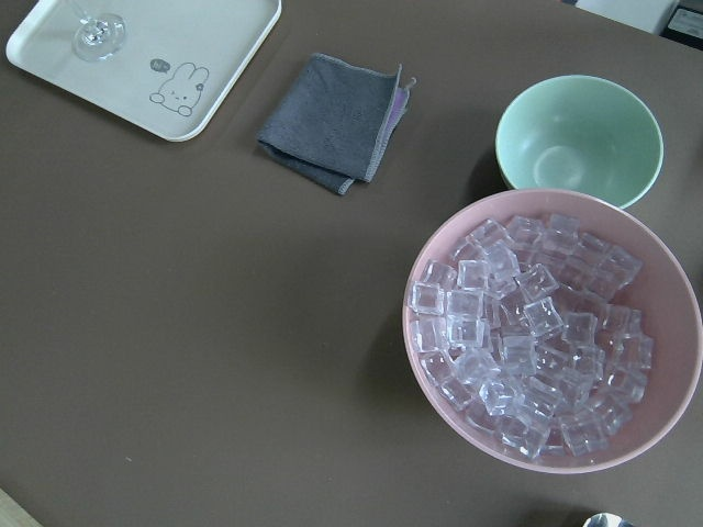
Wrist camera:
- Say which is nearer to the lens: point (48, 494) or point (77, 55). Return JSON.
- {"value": "point (48, 494)"}
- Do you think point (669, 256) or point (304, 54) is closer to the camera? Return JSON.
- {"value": "point (669, 256)"}
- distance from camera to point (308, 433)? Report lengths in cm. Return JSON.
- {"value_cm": 44.5}
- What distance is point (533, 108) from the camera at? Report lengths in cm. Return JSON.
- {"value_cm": 46.1}
